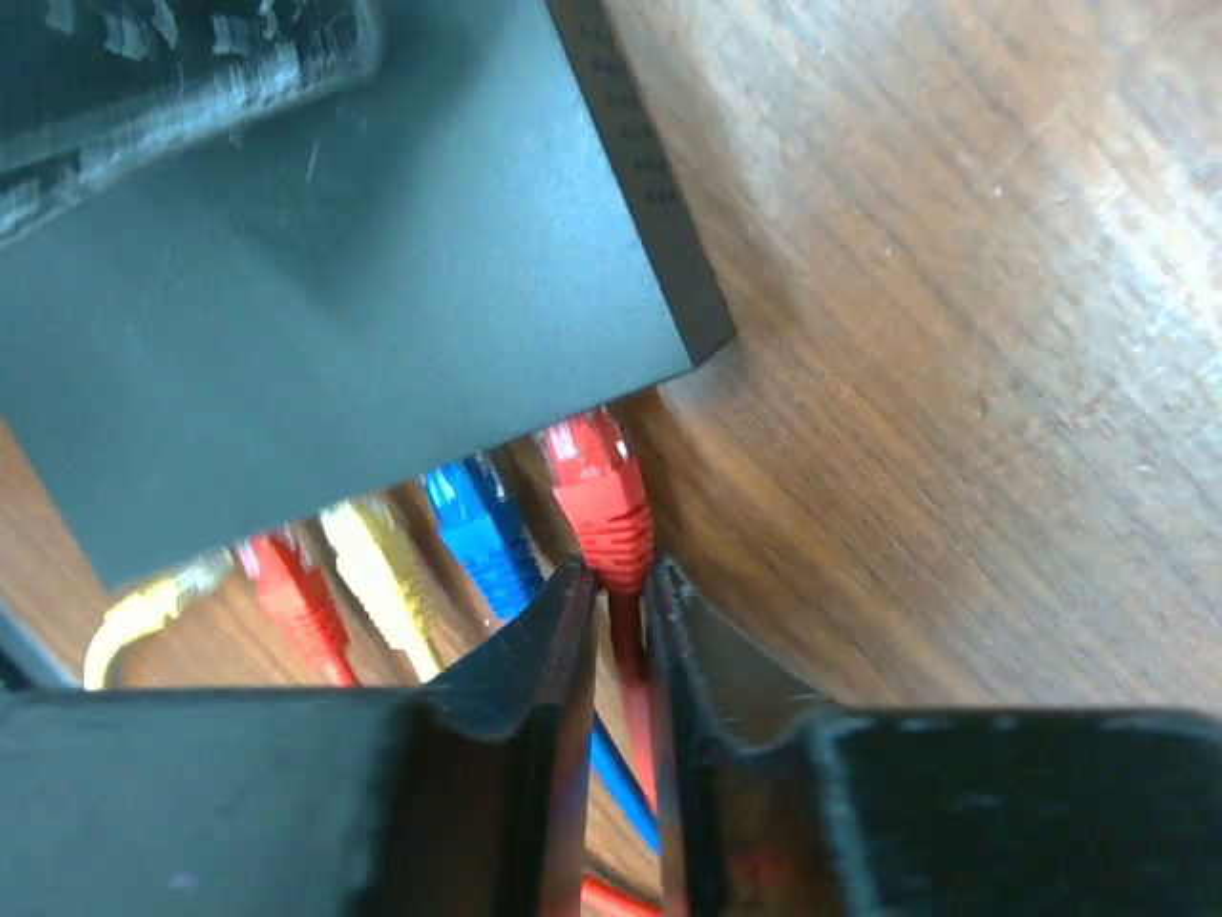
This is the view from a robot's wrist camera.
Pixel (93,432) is 3 cm above the tabletop.
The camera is 13 cm above the tabletop.
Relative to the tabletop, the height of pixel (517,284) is 3 cm.
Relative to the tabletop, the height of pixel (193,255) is 3 cm.
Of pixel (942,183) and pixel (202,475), pixel (942,183) is lower.
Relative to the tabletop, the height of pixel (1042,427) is 0 cm.
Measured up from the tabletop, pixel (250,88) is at 5 cm.
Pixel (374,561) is 2 cm above the tabletop.
